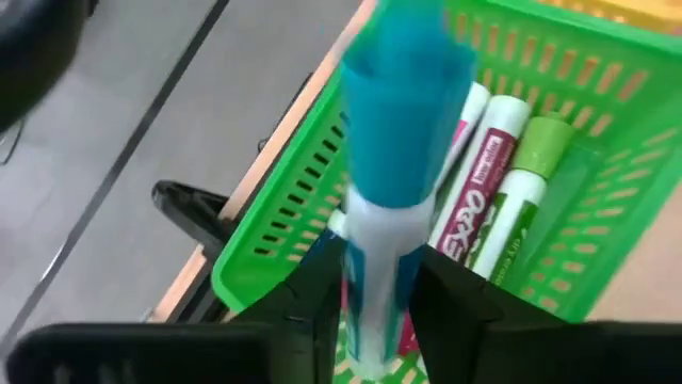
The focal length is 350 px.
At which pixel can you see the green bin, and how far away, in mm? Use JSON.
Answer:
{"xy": [597, 140], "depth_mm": 141}

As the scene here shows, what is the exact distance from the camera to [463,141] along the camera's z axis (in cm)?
15.2

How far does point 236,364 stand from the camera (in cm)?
3.6

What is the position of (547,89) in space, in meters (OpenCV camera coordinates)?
(0.081, -0.042, 0.136)

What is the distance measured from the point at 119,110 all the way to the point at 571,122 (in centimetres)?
198.6

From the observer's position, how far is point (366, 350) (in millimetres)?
100

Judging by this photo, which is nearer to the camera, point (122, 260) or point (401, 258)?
point (401, 258)

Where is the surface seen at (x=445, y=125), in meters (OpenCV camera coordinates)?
(0.016, -0.011, 0.054)

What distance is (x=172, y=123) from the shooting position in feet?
4.976

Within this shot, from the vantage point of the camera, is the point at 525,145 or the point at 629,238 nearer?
the point at 629,238

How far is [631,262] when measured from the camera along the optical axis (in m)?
0.136

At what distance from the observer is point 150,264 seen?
4.600 feet

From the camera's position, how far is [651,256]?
0.134m

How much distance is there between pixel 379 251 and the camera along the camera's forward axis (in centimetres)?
7.2

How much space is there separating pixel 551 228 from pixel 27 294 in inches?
90.37

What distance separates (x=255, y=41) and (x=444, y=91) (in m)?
1.556

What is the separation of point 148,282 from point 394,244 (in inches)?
62.11

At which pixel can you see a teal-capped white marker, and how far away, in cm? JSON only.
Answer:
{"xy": [389, 181], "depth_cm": 6.1}

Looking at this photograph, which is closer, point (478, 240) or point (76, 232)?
point (478, 240)
